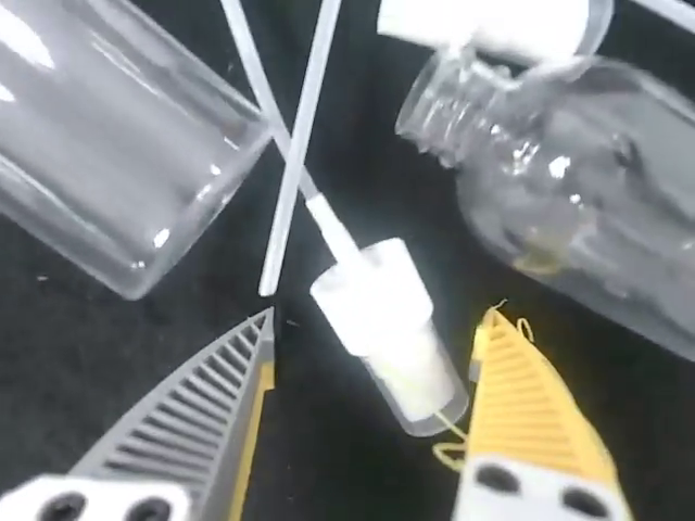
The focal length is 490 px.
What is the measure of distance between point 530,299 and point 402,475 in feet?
0.199

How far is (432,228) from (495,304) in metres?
0.027

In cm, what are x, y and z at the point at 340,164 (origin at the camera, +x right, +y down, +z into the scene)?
(0.2, -2.2, 12.3)

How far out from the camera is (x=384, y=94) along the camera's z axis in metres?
0.120

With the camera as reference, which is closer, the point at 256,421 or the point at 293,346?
the point at 256,421

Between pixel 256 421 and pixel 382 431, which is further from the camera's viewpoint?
pixel 382 431

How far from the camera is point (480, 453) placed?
85mm

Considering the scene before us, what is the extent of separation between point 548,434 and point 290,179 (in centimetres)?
7.8

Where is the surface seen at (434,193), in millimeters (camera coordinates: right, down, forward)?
(25, -15, 125)

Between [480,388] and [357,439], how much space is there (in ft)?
0.161

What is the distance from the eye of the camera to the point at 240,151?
0.386 ft

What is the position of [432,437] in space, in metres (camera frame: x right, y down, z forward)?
(0.027, 0.051, 0.137)

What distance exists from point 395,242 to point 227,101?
0.172 ft

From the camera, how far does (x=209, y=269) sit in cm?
12.8

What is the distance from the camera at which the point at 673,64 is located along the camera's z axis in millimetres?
120

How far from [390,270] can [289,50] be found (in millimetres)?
58

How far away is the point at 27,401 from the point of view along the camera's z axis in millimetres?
133

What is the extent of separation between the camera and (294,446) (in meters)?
0.137

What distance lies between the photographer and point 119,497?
6.9 cm

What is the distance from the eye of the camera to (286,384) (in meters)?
0.134
